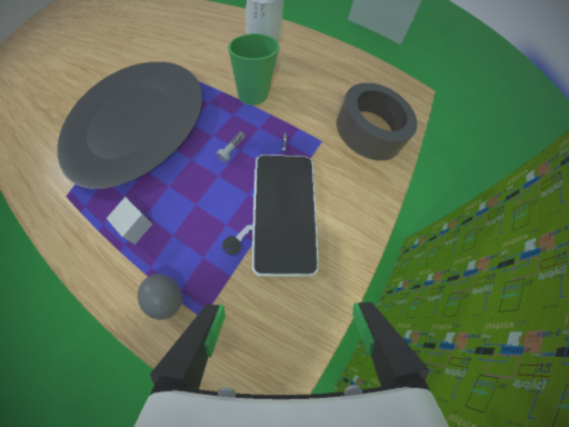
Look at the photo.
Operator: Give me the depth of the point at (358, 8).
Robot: 57.6 inches
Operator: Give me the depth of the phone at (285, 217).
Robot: 11.6 inches
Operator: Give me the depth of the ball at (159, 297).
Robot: 8.5 inches
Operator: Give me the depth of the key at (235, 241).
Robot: 11.2 inches
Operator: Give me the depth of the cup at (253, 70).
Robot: 11.5 inches
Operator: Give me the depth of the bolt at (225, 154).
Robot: 12.1 inches
